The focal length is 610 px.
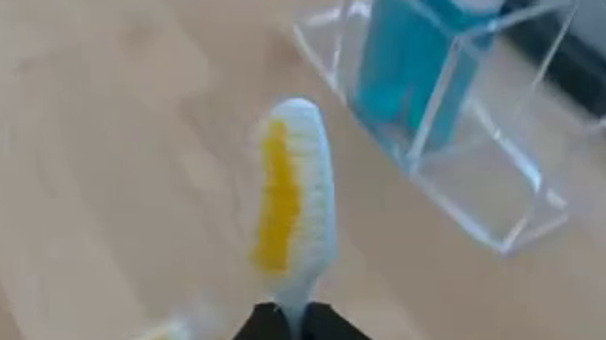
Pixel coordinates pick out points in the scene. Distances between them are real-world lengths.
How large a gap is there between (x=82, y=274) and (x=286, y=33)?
0.187 meters

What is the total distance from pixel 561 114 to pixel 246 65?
169 millimetres

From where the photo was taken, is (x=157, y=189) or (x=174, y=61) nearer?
(x=157, y=189)

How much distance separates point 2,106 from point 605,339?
0.297 metres

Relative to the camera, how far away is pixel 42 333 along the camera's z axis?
223mm

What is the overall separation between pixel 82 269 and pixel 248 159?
95 mm

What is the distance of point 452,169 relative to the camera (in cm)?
30.6

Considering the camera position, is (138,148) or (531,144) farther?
(531,144)

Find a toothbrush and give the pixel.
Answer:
(284, 221)

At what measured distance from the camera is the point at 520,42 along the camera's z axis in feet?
1.185

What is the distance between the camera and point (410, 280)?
0.262 m

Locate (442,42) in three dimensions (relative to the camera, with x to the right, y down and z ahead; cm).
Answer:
(5.7, -5.3, 26.7)

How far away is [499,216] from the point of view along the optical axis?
291 mm

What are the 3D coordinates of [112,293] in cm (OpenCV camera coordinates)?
(-7.9, 5.1, 23.8)

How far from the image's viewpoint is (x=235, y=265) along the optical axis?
25.5 cm

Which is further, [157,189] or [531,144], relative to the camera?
[531,144]

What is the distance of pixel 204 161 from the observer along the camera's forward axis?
0.953 ft

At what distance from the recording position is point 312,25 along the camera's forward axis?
1.201 ft
